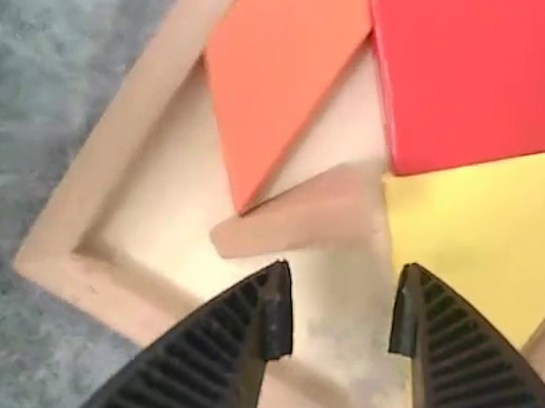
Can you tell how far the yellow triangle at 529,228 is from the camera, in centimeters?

Around 13.3 cm.

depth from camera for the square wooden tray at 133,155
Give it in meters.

Around 0.139 m.

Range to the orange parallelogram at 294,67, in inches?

Around 5.0 in.

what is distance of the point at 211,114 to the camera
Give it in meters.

Around 0.138 m.

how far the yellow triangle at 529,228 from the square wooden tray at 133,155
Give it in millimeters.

Around 90 mm.

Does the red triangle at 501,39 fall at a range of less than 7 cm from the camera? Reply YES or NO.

NO.

